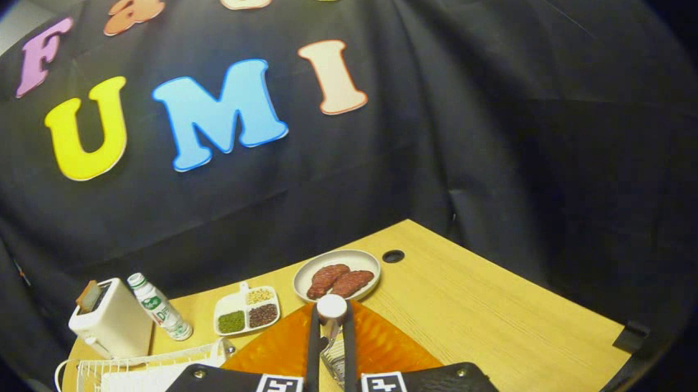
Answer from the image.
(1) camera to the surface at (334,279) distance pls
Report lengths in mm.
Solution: I'd estimate 551mm.
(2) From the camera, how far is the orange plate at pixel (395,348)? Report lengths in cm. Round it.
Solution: Looks like 9cm.
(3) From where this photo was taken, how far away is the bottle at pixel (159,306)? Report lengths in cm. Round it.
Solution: It's about 38cm away.
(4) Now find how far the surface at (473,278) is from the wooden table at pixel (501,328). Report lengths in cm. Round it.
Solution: That's roughly 15cm.
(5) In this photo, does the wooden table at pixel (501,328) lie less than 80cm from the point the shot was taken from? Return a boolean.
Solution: True
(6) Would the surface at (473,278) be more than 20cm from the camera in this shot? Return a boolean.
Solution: True
